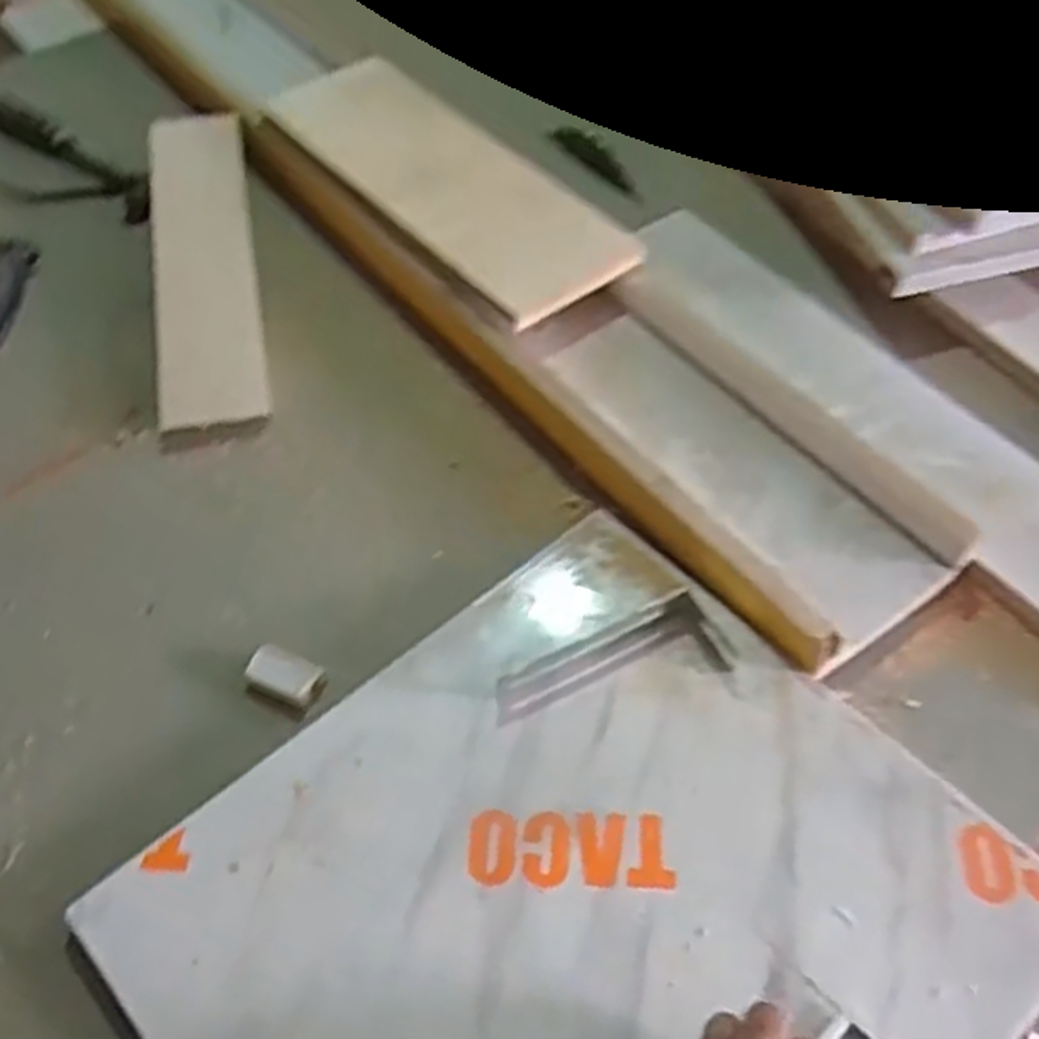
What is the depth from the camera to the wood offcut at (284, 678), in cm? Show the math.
Opposite edges: (248, 661), (318, 694)
Physical span across the line of sight ≈ 5.0 cm
Span in the image = sqrt((318 - 248)^2 + (694 - 661)^2) = 77 px
Focal length ≈ 1070 px
Distance = focal length * physical span / span in the image = 1070 * 5.0 / 77 = 69.5 cm
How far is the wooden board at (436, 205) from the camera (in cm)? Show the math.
Opposite edges: (328, 73), (590, 294)
Physical span across the line of sight ≈ 30.1 cm
Span in the image = sqrt((590 - 328)^2 + (294 - 73)^2) = 343 px
Distance = focal length * physical span / span in the image = 1070 * 30.1 / 343 = 93.9 cm
